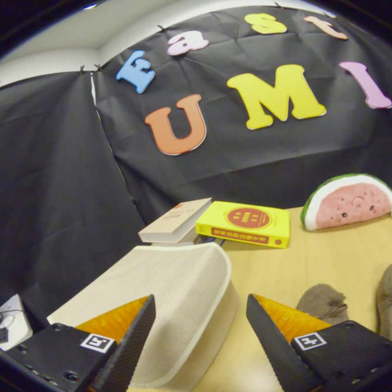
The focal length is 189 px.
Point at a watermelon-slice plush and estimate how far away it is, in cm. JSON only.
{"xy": [347, 202], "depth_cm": 39.7}
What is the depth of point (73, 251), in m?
0.778
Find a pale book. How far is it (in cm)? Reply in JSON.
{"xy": [175, 222], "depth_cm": 58.8}
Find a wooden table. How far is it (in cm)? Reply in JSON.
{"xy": [353, 256], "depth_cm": 31.1}
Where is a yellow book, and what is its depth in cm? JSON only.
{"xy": [245, 223], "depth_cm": 50.2}
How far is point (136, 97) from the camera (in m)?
0.860
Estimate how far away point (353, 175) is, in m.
0.402
